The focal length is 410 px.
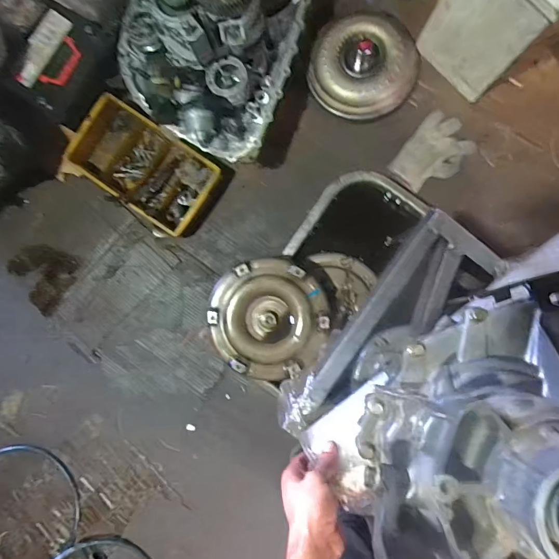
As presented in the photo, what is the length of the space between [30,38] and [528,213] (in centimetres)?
127.1

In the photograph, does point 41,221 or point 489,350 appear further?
point 41,221

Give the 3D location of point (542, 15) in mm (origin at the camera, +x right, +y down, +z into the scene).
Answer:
(468, -471, 722)

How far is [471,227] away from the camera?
998 millimetres

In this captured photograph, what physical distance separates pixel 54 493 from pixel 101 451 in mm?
203

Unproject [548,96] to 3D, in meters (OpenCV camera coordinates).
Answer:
(0.662, -0.451, 0.997)

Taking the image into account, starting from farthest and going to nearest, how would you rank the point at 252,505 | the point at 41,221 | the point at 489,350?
the point at 41,221, the point at 252,505, the point at 489,350

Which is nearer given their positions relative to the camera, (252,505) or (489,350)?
(489,350)

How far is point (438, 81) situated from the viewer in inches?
39.99

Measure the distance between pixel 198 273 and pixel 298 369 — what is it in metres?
0.406

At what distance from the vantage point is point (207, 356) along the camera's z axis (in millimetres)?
1062

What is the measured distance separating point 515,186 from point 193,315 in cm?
85.6

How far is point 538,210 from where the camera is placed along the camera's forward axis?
95.7 cm

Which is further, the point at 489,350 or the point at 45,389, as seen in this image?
the point at 45,389

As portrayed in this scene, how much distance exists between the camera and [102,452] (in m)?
1.106

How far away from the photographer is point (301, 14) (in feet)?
2.967

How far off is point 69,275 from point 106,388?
1.094 feet

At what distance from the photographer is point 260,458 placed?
40.57 inches

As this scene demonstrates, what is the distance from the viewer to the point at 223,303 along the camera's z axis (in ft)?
2.760

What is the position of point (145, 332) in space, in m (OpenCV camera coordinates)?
(-0.361, 0.142, 1.094)

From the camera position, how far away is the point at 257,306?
840 mm

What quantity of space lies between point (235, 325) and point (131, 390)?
0.444m

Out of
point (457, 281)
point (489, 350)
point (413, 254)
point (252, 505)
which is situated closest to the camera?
point (489, 350)
